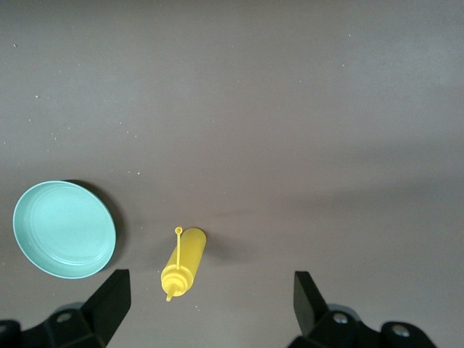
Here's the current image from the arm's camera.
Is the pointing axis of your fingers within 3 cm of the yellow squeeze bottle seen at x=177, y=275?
No
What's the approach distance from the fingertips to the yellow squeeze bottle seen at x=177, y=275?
Around 3.6 in
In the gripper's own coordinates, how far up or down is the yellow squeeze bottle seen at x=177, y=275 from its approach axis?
Down 1.7 in
